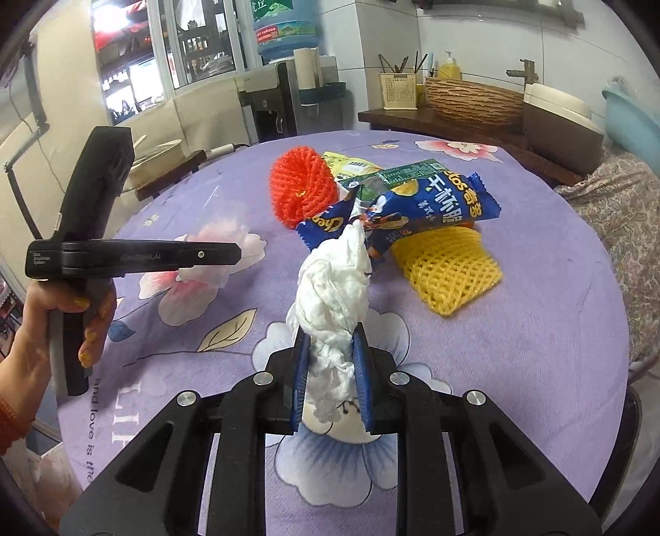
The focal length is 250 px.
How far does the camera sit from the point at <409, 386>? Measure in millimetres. Around 72 mm.
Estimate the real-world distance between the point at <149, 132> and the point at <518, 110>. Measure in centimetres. That's roughly 134.3 cm.
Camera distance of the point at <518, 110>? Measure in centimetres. Depth: 47.0 cm.
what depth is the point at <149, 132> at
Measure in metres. The point at <149, 132> sits about 0.760 m away.
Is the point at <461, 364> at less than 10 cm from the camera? nope
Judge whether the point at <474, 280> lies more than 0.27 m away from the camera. nope
